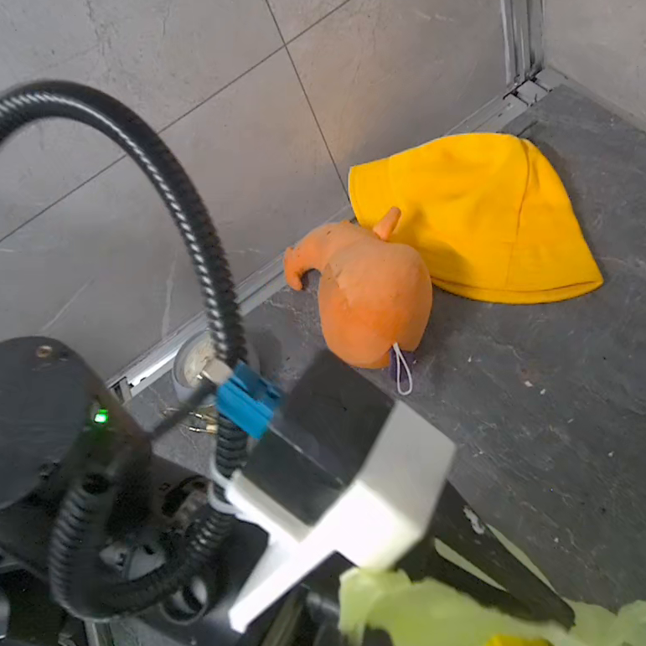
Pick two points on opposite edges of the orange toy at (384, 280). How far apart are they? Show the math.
Physical size ≈ 10.5 cm
Opposite edges: (319, 312), (424, 262)
Apparent size = √((424 − 319)² + (312 − 262)²) = 116 px
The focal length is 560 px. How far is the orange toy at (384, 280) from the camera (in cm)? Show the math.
Depth = focal length × physical size ÷ apparent size = 560 × 10.5 ÷ 116 = 50.7 cm
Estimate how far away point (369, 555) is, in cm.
14.0
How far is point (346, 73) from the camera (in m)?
0.620
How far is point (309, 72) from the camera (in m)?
0.599
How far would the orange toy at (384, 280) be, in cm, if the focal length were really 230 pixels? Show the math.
Depth = focal length × physical size ÷ apparent size = 230 × 10.5 ÷ 116 = 20.8 cm
